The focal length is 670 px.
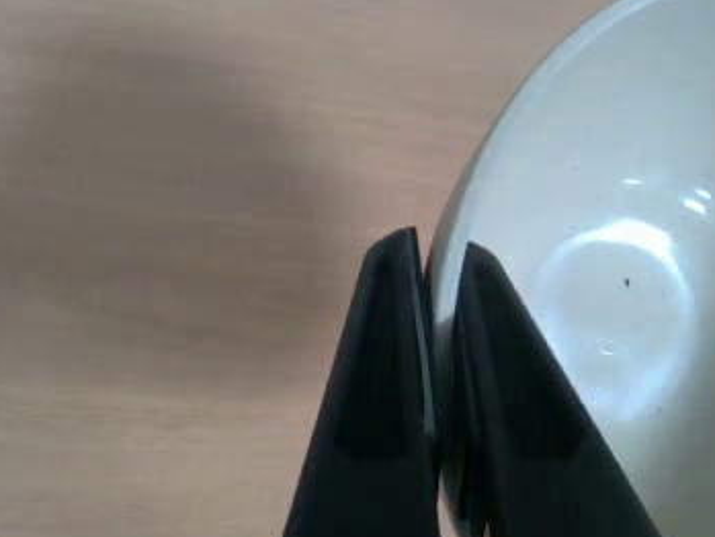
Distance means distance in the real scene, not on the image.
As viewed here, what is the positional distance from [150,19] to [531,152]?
249mm

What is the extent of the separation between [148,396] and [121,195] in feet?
0.28

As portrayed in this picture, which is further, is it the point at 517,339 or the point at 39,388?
the point at 39,388

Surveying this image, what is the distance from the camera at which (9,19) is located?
29.9cm

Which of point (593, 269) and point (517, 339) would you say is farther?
point (593, 269)

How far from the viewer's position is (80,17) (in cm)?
31.2

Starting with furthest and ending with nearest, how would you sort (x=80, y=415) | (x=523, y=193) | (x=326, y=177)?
(x=326, y=177)
(x=80, y=415)
(x=523, y=193)

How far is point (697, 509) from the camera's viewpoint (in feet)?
0.51

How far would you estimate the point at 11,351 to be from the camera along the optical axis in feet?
0.76

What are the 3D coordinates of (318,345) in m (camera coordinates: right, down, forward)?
(-0.016, 0.031, 0.270)

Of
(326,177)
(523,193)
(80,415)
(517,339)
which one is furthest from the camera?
(326,177)

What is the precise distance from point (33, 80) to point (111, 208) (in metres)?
0.07

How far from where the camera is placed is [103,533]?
8.36 inches

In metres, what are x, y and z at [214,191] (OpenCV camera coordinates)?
(-0.061, -0.033, 0.290)

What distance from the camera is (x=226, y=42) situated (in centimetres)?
33.5

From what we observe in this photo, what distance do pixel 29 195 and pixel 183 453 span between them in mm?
117

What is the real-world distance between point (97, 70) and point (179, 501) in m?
0.19

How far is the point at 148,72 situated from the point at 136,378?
0.482ft

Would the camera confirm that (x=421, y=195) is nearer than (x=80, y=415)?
No

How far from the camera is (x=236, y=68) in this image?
32.9 centimetres

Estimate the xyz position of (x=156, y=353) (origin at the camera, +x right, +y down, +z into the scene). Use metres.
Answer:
(-0.074, 0.031, 0.247)

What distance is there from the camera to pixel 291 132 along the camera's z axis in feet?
1.05

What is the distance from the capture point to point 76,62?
29.9 cm
